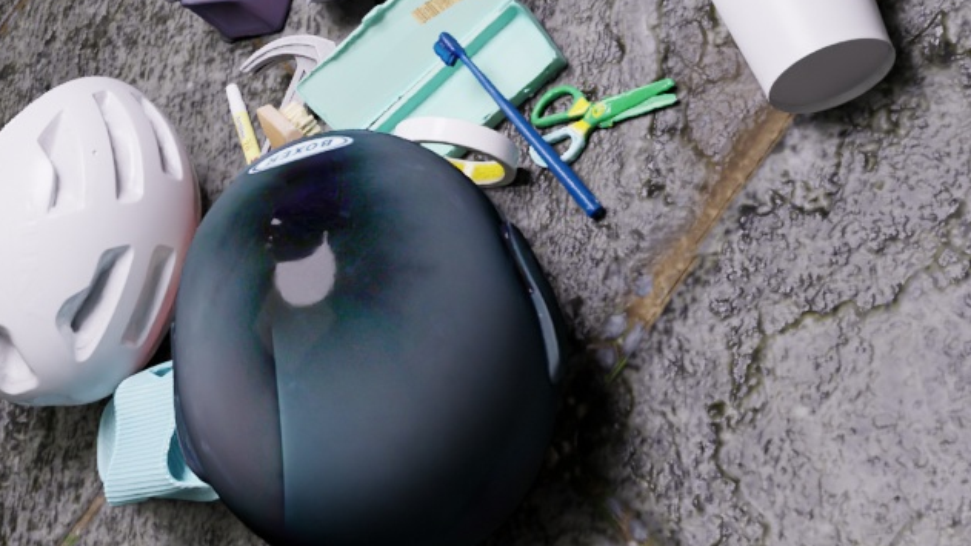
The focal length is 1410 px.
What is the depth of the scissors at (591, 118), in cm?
101.9
